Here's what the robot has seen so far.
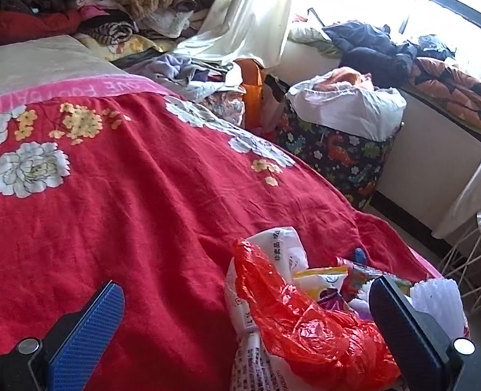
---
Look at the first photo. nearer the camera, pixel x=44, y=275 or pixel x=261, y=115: pixel x=44, y=275
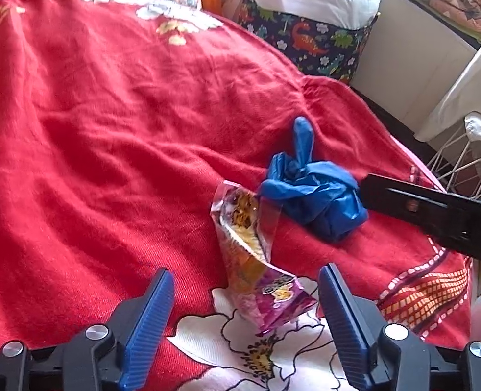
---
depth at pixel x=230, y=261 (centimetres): 14.0
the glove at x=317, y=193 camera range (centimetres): 17.8
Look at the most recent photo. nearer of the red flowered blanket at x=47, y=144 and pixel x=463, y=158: red flowered blanket at x=47, y=144
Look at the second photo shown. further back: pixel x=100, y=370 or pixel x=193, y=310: pixel x=193, y=310
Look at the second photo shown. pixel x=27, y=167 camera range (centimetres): 13.0
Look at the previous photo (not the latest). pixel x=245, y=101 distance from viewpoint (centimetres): 151.7
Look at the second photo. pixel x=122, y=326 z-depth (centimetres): 7.9
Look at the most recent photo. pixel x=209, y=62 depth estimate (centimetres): 24.4
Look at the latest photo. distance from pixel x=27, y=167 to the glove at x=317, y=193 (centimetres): 16.6
